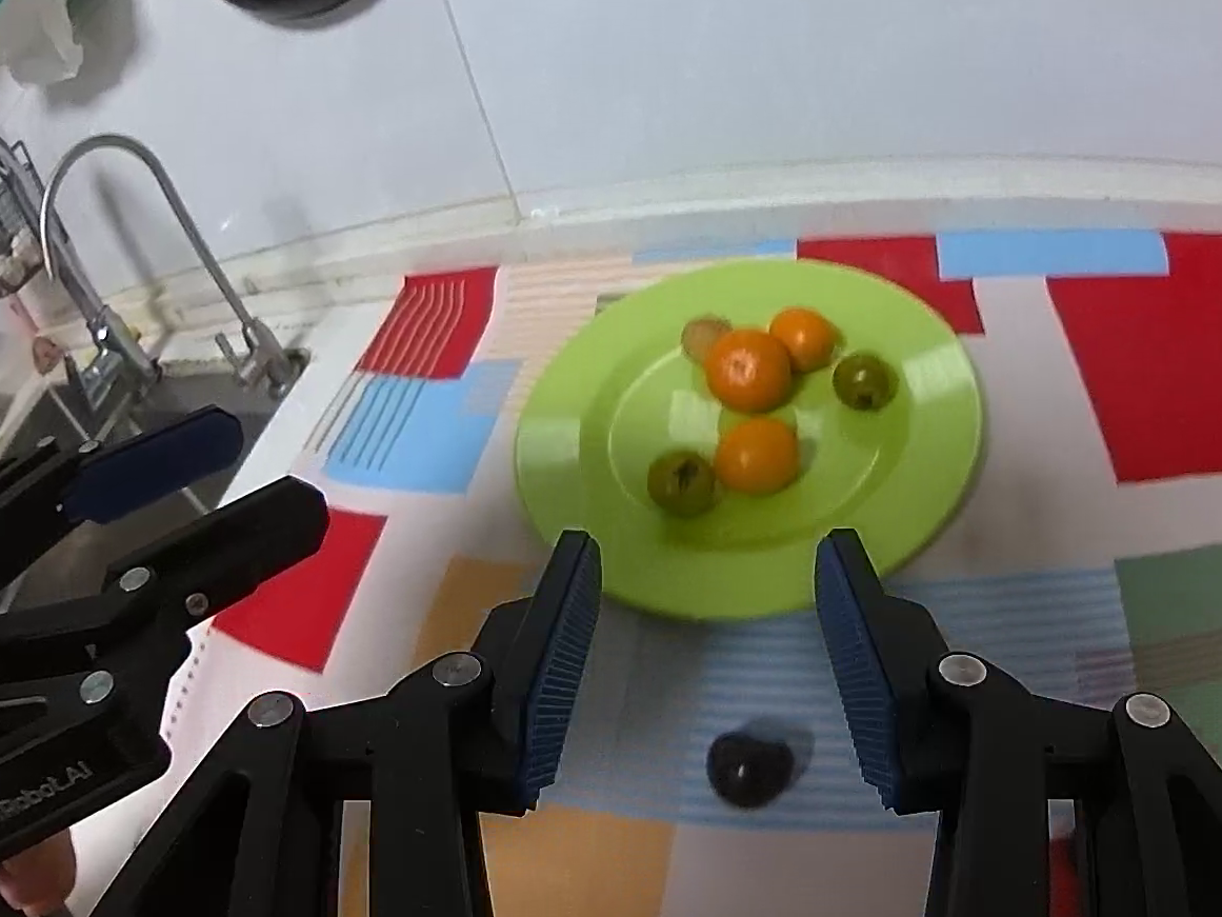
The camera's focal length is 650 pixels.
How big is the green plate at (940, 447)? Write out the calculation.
Actual size ≈ 21.5 cm
Opposite edges: (516, 487), (981, 389)
Size in pixels = √((981 − 516)² + (487 − 389)²) = 475 px
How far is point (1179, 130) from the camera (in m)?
0.306
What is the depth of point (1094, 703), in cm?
18.1
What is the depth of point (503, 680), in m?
0.075
